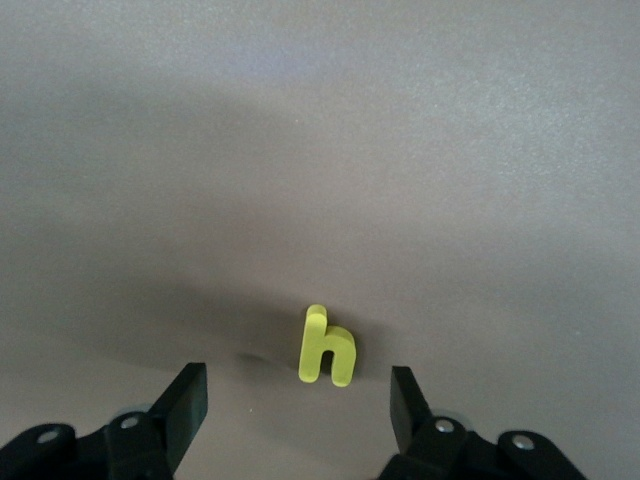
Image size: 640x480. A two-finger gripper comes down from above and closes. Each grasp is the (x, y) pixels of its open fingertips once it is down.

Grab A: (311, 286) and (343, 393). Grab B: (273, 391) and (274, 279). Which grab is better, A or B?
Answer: A

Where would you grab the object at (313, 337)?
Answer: [[276, 336], [378, 349]]

